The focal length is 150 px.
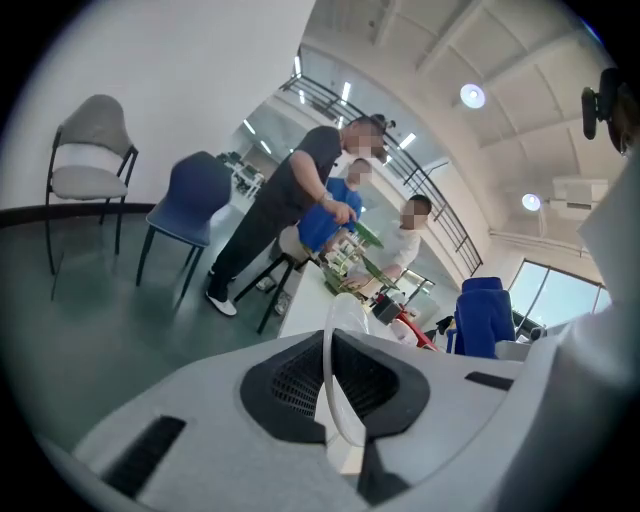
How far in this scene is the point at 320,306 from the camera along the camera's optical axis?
0.413 m

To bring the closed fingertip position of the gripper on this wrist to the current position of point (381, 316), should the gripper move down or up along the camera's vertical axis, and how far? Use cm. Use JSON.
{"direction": "down", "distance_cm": 24.5}

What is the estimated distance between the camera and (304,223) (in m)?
1.360

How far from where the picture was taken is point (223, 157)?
4728 mm

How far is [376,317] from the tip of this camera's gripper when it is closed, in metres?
0.687

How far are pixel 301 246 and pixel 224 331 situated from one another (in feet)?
2.958

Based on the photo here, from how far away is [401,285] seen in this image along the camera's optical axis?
6855mm

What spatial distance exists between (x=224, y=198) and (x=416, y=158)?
647.9 centimetres

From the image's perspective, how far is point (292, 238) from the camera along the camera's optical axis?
1243 millimetres

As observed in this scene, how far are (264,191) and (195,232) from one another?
48.8 centimetres

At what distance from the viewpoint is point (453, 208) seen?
345.7 cm

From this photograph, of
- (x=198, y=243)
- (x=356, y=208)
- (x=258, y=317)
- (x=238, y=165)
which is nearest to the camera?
(x=198, y=243)

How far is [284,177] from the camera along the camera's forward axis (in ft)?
2.306

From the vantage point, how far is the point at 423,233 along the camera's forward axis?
3.292 meters

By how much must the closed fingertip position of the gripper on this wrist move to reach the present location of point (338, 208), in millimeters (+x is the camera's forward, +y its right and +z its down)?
(474, 47, -242)

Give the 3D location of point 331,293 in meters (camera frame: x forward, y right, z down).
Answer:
(0.559, 0.025, 0.142)

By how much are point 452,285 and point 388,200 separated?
3.699 meters

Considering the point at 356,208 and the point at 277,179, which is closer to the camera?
the point at 277,179

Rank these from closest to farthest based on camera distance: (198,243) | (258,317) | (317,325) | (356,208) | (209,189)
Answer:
1. (317,325)
2. (198,243)
3. (209,189)
4. (258,317)
5. (356,208)

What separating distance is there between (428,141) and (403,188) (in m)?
2.727

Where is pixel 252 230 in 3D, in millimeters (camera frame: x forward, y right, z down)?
(784, -399, -141)

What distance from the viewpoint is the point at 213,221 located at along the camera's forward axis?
194.1cm

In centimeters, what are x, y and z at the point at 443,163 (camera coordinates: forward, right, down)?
(352.2, 366.7, -286.5)

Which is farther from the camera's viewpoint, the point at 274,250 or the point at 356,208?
the point at 356,208

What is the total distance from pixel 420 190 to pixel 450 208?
3.428ft

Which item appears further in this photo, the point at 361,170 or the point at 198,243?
the point at 361,170

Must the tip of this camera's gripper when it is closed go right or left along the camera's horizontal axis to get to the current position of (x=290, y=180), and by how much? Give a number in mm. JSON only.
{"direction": "left", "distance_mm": 179}
